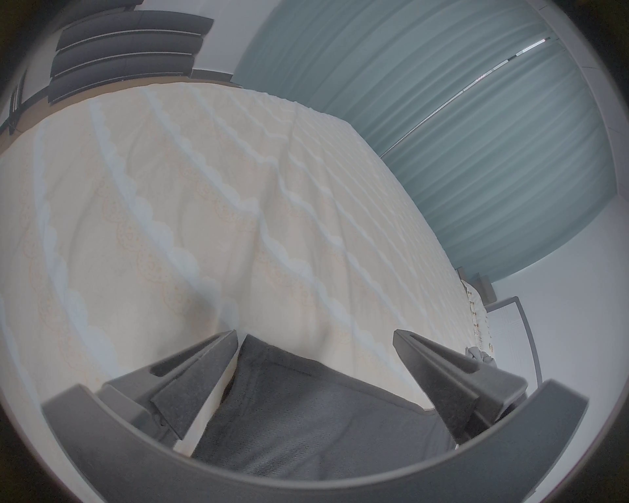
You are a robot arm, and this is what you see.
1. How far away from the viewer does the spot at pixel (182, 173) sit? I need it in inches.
5.0
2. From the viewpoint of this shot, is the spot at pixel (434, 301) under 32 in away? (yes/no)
yes
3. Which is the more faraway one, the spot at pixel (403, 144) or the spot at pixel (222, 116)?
spot at pixel (403, 144)
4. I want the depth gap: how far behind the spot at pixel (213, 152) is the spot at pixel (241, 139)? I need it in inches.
1.5
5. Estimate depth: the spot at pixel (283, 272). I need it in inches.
5.8
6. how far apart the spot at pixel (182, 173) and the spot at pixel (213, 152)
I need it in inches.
2.0
